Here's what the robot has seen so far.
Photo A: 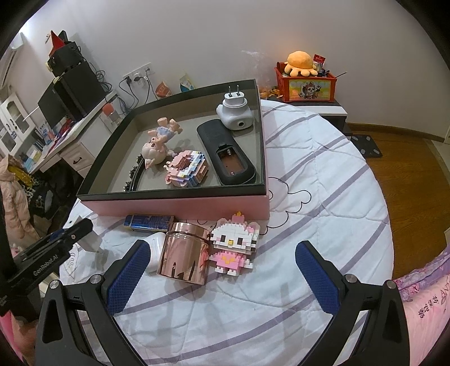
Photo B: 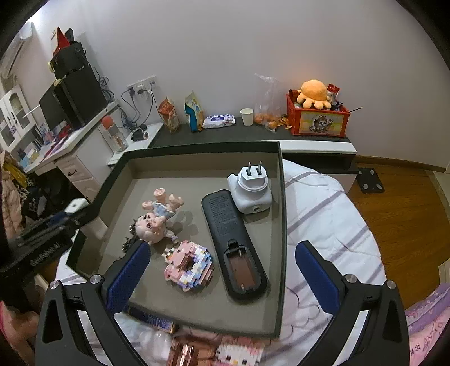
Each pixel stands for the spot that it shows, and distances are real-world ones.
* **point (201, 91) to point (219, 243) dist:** 99.4 cm
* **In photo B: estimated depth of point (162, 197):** 20.8 cm
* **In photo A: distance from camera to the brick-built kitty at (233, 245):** 14.8 cm
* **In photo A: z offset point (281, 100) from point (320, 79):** 19.3 cm
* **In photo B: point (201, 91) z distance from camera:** 91.8 cm
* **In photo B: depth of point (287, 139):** 81.8 cm
